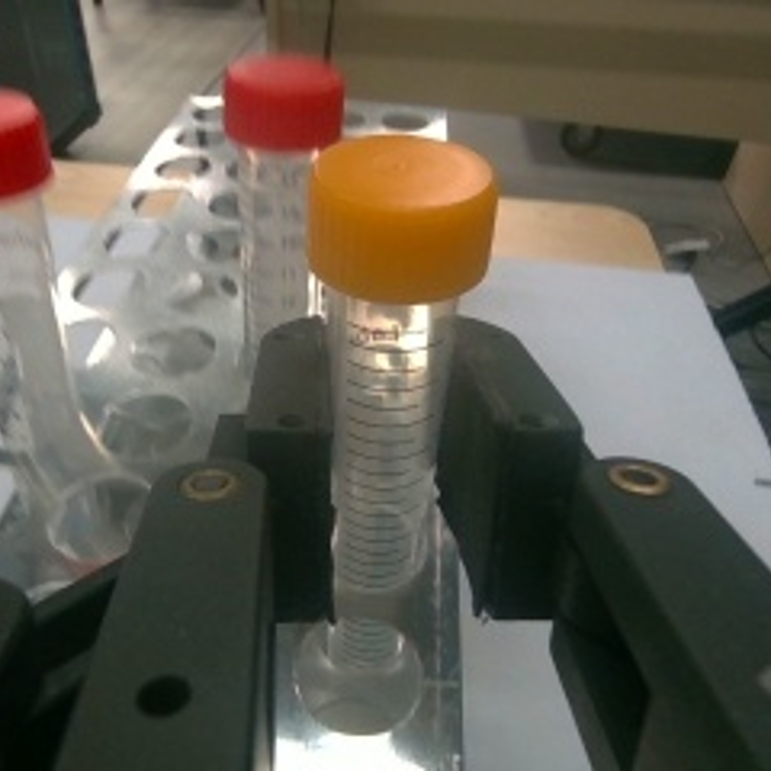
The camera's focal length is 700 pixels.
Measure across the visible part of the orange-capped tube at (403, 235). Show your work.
Real span ≈ 1.7 cm
Edges: (403, 136), (403, 303)
Apparent span = 303 - 136 = 167 px
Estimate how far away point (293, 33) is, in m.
1.342
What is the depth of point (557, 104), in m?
1.364
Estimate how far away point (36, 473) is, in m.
0.133
